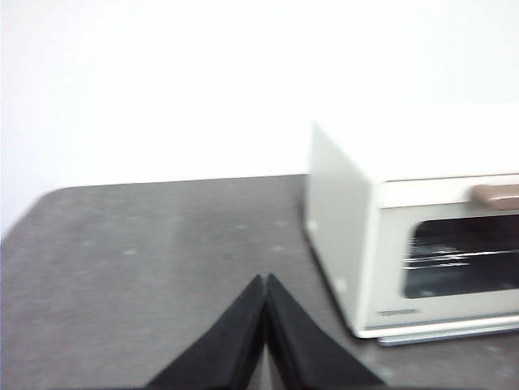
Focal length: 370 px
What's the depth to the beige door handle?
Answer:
284mm
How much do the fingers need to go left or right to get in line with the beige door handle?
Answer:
Right: 176mm
